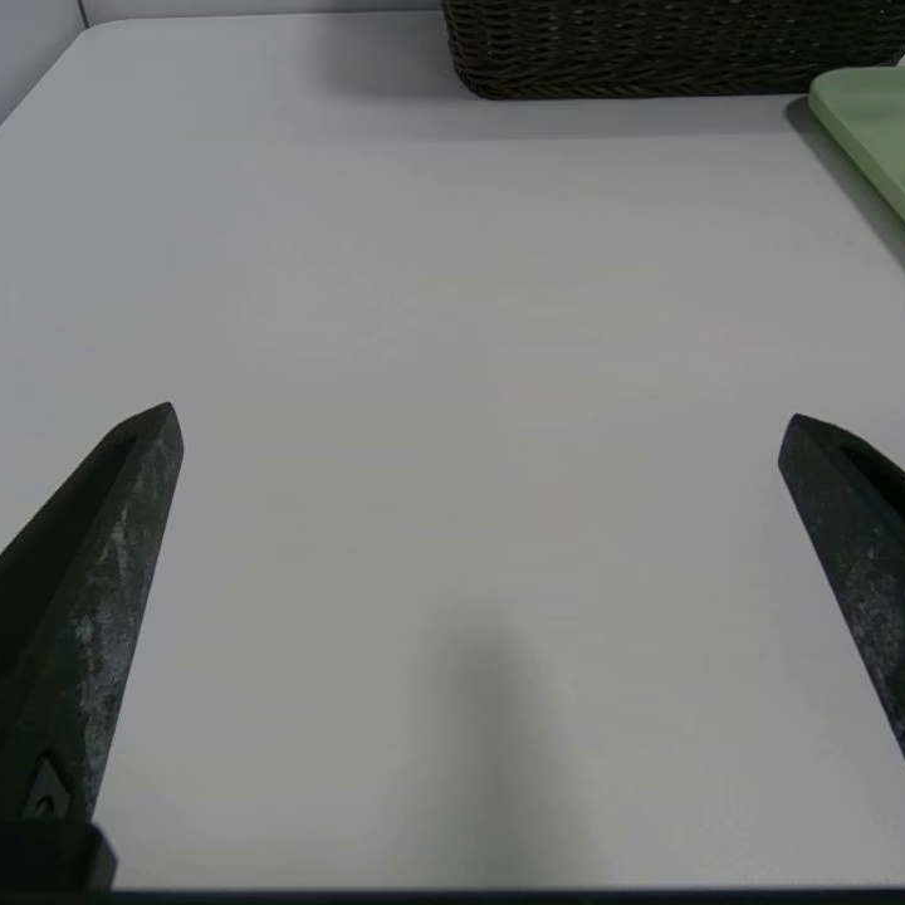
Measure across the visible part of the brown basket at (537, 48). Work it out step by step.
Real span ≈ 23.6 cm
Edge pixels: (451, 49), (904, 49)
Span in pixels = 904 - 451 = 453 px
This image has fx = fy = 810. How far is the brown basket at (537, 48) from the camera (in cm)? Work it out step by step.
Depth = focal length * real span / span in pixels = 810 * 23.6 / 453 = 42.2 cm
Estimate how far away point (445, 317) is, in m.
0.295
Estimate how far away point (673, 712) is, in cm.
18.5
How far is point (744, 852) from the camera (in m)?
0.163
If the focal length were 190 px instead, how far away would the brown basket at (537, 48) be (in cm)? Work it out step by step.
Depth = focal length * real span / span in pixels = 190 * 23.6 / 453 = 9.9 cm
